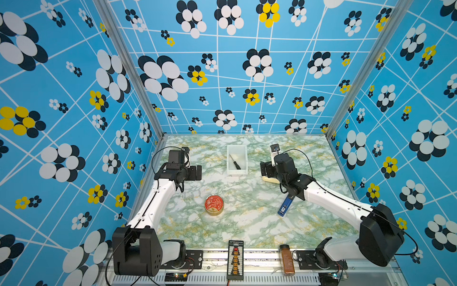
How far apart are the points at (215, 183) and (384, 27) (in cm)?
106.8
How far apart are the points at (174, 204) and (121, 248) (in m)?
0.513
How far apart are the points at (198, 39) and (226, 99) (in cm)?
34.5
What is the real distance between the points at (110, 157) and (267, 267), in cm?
83.3
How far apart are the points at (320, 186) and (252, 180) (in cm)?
46.7
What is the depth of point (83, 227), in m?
0.646
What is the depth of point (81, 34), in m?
0.629
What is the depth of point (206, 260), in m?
0.765
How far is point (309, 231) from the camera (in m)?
0.824
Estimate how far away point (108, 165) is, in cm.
76.8
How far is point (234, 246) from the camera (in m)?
0.776
